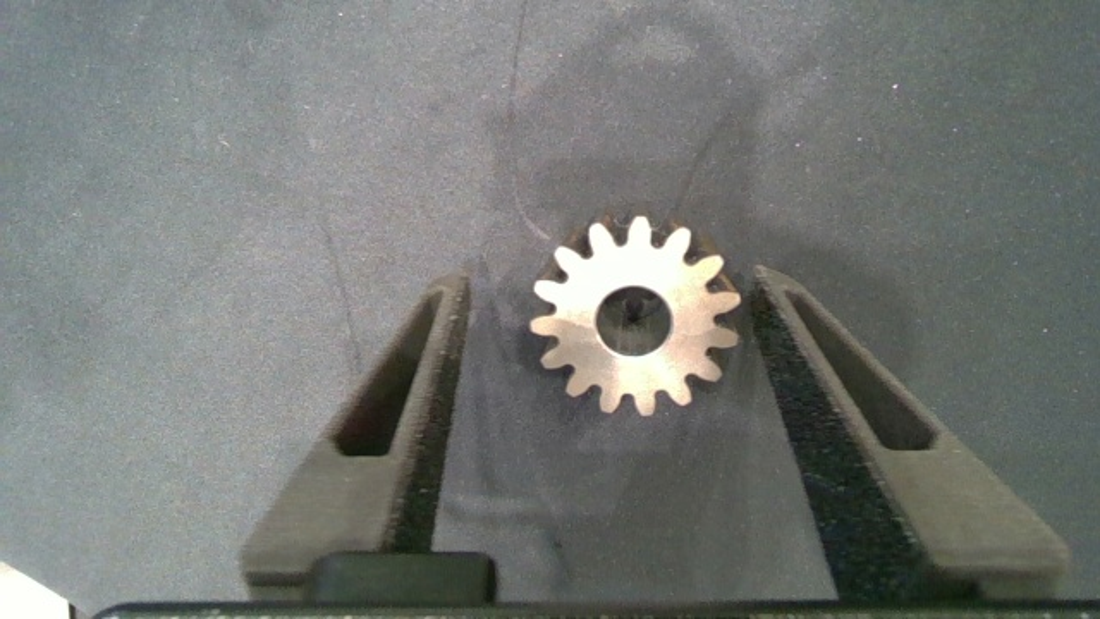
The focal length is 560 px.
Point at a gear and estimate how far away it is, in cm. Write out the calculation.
Pixel: (636, 274)
Endpoints: (627, 394), (643, 216)
Size in the image = √((643 - 627)² + (394 - 216)²) = 179 px
Physical size ≈ 3.7 cm
Distance from the camera = focal length · physical size / size in the image = 560 · 3.7 / 179 = 11.6 cm
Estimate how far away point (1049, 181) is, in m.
0.12
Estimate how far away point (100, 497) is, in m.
0.18
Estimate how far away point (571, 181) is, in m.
0.13
